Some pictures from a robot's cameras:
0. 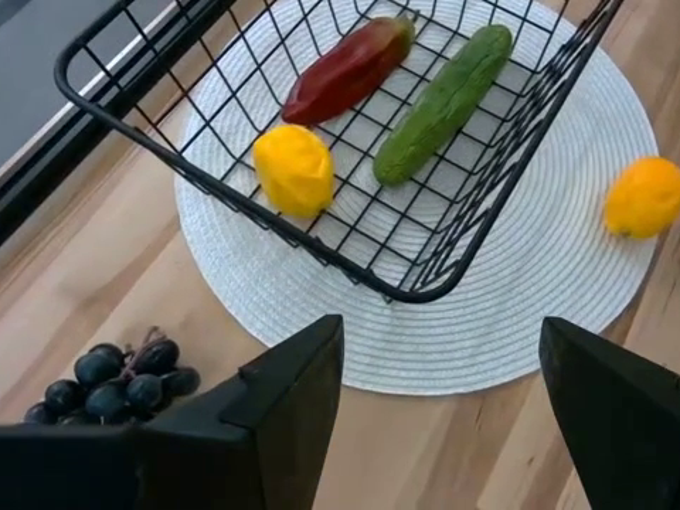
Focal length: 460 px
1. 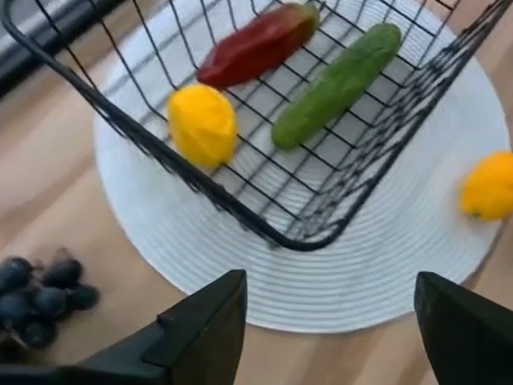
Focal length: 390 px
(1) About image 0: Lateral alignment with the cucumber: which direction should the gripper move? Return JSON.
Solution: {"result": "right"}
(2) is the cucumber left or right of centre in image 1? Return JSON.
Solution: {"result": "right"}
